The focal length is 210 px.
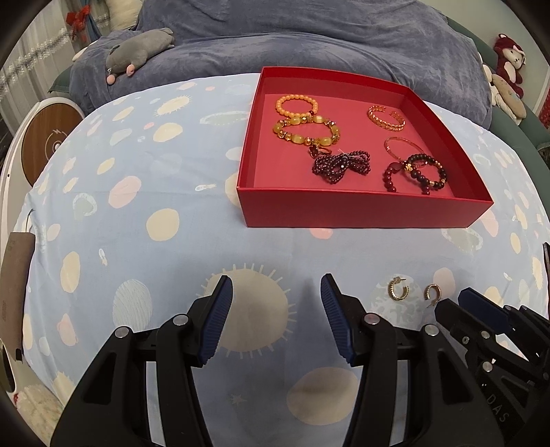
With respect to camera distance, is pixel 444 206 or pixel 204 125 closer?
pixel 444 206

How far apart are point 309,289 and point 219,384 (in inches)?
3.68

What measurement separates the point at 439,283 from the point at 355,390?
11.3 cm

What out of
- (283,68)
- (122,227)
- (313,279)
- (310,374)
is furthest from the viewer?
(283,68)

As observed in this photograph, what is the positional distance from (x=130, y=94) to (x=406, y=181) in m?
0.59

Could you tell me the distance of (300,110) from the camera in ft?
0.84

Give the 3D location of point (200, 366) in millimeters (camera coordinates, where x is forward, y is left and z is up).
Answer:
(63, 28, -54)

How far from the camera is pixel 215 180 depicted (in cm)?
19.4

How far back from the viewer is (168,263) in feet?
0.50

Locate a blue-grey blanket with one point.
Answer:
[309,34]

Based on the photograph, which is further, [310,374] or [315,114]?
[315,114]

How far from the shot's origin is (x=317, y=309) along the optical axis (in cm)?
13.5

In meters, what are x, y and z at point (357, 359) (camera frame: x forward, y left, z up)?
(0.062, -0.030, -0.050)

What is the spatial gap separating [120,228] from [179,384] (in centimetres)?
18.0

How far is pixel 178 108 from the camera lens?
27.9 cm

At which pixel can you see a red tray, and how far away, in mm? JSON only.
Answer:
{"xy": [360, 209], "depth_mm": 142}

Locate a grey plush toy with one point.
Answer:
[137, 48]

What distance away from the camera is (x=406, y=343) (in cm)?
6.3

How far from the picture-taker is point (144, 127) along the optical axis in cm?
25.8

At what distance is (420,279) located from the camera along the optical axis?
0.466 ft
